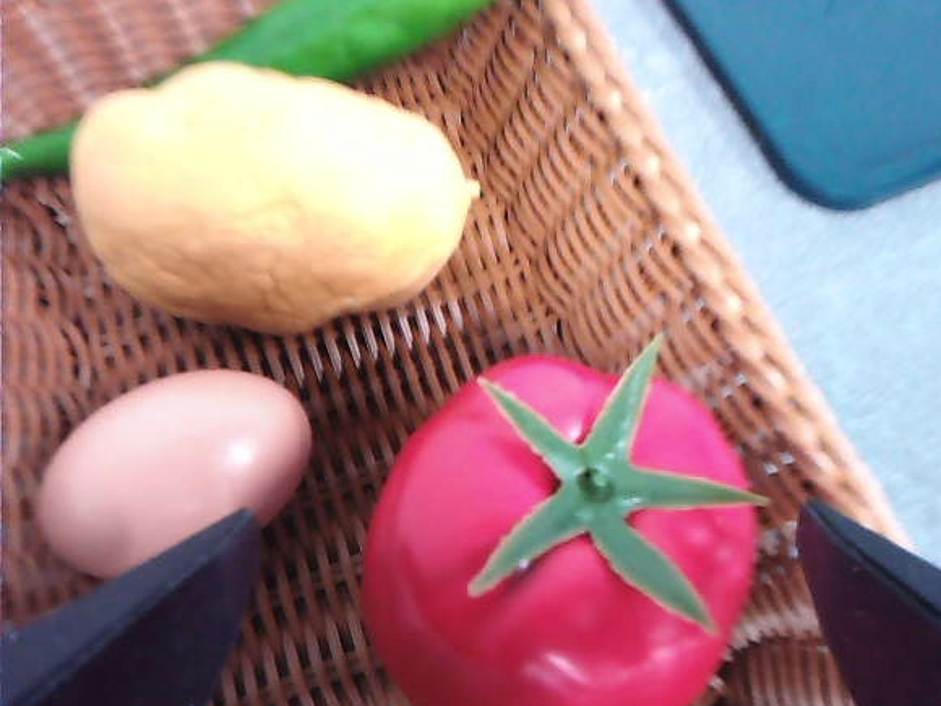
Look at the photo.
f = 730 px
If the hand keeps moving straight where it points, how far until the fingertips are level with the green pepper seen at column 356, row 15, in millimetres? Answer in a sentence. Ignoring sideways offset, the green pepper seen at column 356, row 15 is ahead of the fingertips along the gripper's axis by 119 mm.
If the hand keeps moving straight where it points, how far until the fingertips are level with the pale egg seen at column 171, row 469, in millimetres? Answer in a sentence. Ignoring sideways offset, the pale egg seen at column 171, row 469 is ahead of the fingertips along the gripper's axis by 38 mm.
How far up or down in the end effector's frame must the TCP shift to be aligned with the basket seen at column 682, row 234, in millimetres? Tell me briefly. The gripper should go 35 mm up.
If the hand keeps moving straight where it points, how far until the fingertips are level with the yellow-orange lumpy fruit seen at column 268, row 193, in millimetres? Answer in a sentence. Ignoring sideways offset, the yellow-orange lumpy fruit seen at column 268, row 193 is ahead of the fingertips along the gripper's axis by 64 mm.
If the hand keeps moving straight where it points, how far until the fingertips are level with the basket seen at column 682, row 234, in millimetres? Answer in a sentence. Ignoring sideways offset, the basket seen at column 682, row 234 is ahead of the fingertips along the gripper's axis by 70 mm.
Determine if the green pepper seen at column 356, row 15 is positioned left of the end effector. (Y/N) Y
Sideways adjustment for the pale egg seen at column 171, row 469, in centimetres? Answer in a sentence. The sideways correction needed to align the end effector with the pale egg seen at column 171, row 469 is 8.0 cm to the left.
